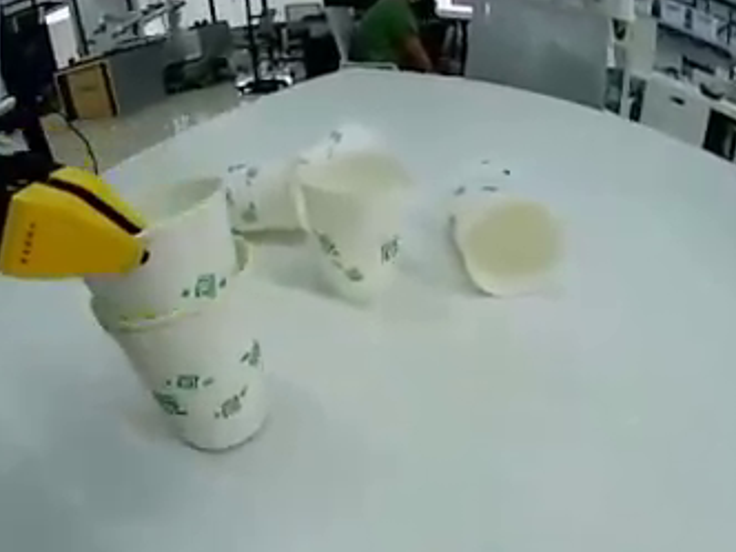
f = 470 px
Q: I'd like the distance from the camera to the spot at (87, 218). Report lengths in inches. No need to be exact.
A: Depth: 5 in.
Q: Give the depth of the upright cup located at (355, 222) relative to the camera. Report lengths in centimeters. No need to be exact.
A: The depth is 28 cm.
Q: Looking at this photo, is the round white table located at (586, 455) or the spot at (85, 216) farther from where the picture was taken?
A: The round white table located at (586, 455), by depth.
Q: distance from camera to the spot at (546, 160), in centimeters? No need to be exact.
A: About 58 cm from the camera.
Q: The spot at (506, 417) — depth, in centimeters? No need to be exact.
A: Its depth is about 23 cm.
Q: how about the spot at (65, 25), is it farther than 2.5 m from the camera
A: Yes.
